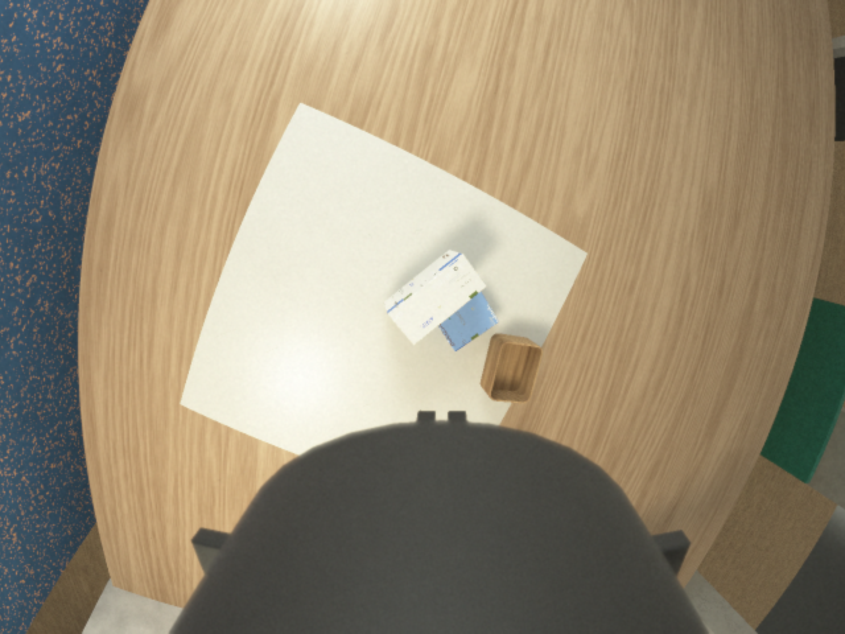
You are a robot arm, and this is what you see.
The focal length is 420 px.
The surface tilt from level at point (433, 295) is 0°.
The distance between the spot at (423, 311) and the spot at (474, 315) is 0.076 meters.
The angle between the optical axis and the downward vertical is 16°.
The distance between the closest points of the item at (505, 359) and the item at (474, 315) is 0.016 meters.
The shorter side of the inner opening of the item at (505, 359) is 0.047 meters.
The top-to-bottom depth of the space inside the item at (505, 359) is 0.032 meters.
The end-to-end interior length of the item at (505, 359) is 0.064 meters.
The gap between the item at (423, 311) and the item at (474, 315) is 0.006 meters.
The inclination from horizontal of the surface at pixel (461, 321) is 0°.
